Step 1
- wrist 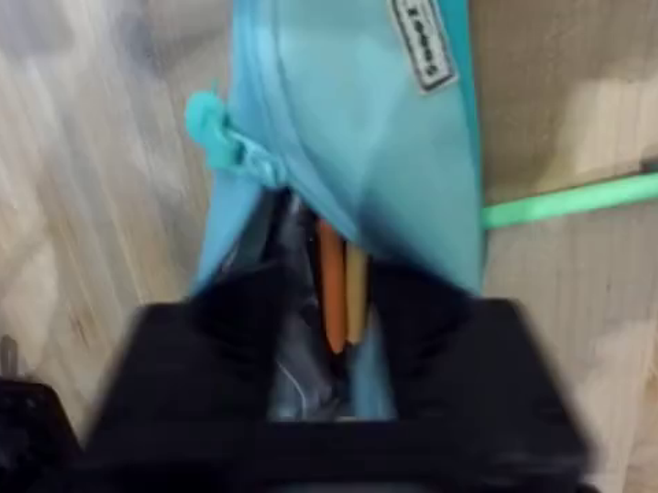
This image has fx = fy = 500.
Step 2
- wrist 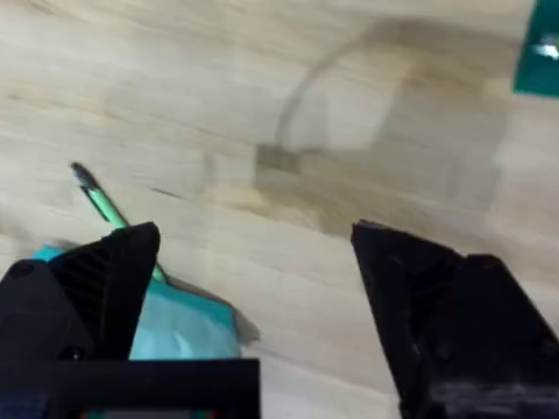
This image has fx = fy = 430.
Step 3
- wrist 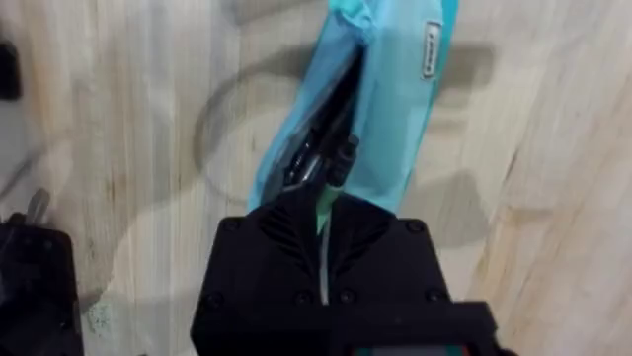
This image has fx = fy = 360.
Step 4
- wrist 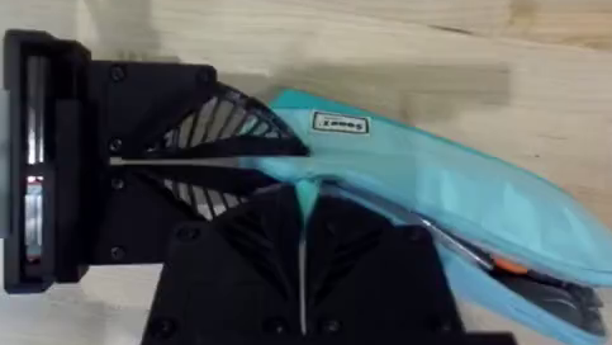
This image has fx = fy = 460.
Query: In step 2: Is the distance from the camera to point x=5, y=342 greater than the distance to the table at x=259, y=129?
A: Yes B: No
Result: B
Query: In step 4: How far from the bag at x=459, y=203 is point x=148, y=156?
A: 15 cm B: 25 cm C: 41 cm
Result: A
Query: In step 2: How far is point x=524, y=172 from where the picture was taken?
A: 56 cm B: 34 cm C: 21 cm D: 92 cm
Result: B
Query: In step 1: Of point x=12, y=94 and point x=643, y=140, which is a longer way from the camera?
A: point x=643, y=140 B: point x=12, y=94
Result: B
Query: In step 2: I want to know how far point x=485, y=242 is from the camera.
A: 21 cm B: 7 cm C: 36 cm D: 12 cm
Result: C
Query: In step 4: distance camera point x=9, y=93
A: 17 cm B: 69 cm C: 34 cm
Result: A
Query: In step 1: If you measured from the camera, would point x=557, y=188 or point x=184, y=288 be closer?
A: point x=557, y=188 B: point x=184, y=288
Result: A
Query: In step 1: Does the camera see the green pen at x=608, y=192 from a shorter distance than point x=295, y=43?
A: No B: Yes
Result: A
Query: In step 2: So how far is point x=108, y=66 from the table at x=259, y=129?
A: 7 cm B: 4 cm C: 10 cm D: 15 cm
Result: D
